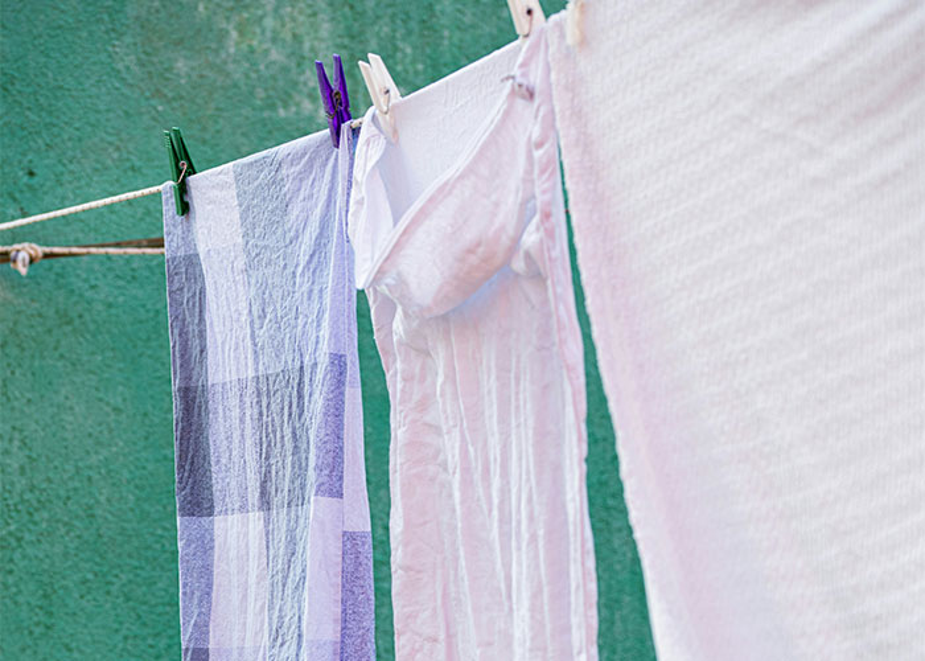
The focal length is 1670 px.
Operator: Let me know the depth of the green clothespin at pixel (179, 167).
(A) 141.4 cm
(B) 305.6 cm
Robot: A
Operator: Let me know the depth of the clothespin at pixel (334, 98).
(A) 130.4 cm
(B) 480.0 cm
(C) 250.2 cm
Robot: A
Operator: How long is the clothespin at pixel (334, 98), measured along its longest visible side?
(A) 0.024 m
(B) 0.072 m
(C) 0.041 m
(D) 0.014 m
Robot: B
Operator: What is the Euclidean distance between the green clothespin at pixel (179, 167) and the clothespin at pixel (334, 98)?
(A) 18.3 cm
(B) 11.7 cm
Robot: A
